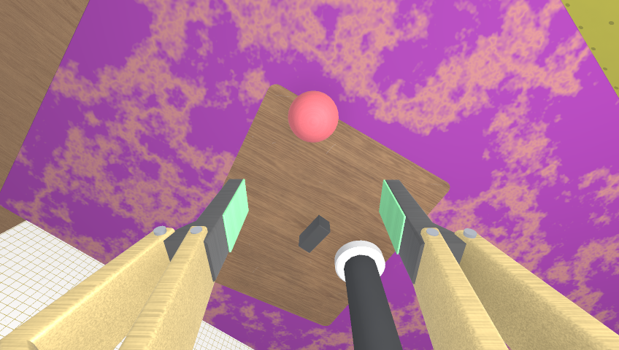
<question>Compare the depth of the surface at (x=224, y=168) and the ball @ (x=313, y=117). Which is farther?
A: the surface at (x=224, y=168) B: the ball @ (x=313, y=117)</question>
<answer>A</answer>
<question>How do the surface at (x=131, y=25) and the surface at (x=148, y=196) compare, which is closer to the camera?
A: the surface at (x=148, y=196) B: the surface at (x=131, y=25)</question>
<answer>B</answer>
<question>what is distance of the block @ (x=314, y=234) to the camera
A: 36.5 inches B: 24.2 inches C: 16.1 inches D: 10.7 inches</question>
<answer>C</answer>
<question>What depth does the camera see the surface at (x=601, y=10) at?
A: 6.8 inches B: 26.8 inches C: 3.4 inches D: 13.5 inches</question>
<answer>D</answer>
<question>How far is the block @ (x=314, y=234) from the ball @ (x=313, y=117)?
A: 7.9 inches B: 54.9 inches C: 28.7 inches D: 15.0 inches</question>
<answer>A</answer>
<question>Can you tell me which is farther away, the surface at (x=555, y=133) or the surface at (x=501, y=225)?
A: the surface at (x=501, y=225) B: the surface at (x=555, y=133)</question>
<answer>A</answer>
